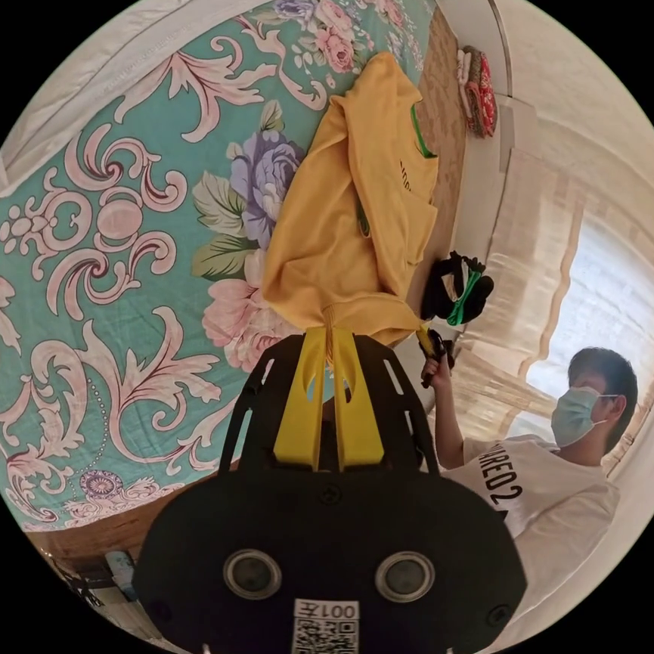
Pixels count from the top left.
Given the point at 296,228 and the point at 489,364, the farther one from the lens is the point at 489,364.
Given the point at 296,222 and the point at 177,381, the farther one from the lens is the point at 296,222.
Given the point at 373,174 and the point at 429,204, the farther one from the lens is the point at 429,204.
